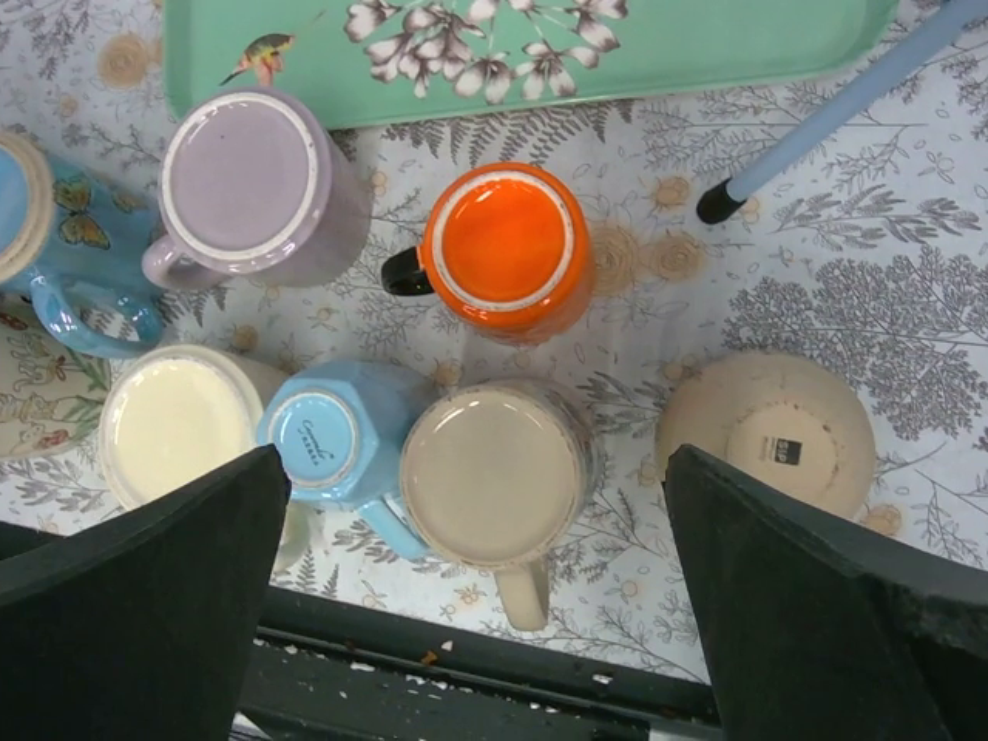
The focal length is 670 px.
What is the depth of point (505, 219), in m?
0.330
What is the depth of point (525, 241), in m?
0.326
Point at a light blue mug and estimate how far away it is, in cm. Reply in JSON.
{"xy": [341, 416], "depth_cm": 31.1}
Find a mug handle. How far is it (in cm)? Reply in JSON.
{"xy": [87, 340], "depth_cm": 37.2}
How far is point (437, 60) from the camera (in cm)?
42.1
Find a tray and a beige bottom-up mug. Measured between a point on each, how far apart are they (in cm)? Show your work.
Tray: at (578, 50), depth ~ 40.6 cm
Beige bottom-up mug: at (500, 451), depth ~ 26.6 cm
Difference across the image ~ 23.5 cm
Depth difference = 40.6 - 26.6 = 14.0 cm
Distance = sqrt(difference across the image**2 + depth difference**2) = sqrt(23.5**2 + 14.0**2) = 27.4 cm
